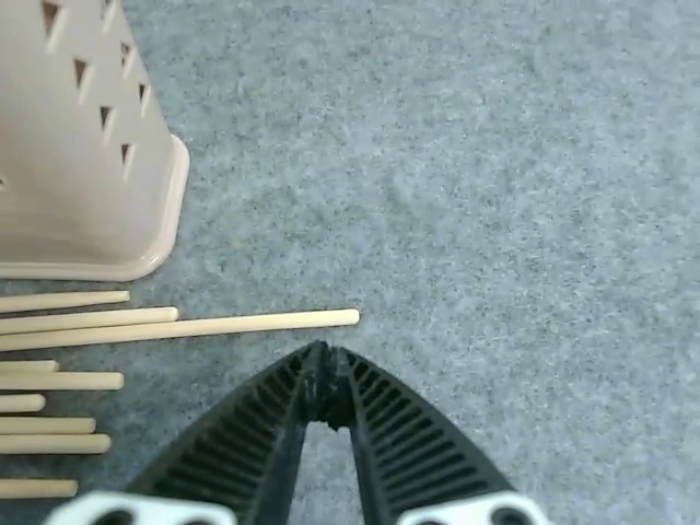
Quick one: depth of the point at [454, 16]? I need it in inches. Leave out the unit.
10.7
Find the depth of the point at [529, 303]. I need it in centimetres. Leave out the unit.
19.0
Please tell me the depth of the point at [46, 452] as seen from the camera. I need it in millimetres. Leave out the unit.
153
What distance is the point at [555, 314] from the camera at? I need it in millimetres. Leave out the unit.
189
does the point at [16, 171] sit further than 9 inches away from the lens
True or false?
false
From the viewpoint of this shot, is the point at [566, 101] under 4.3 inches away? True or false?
false
